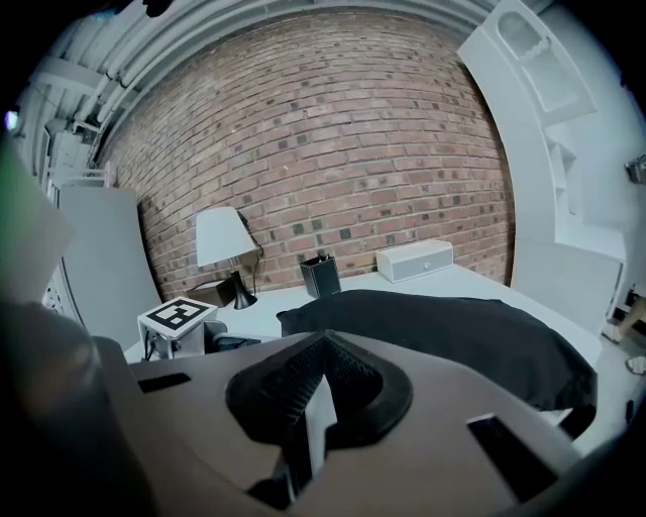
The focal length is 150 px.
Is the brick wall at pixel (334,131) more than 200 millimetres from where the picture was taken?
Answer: yes
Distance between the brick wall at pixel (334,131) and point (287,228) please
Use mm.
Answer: approximately 440 millimetres
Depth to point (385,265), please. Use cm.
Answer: approximately 50.4 centimetres
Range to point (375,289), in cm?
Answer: approximately 45.8 centimetres
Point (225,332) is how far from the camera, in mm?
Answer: approximately 136 millimetres
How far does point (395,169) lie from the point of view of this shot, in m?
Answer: approximately 0.532 metres
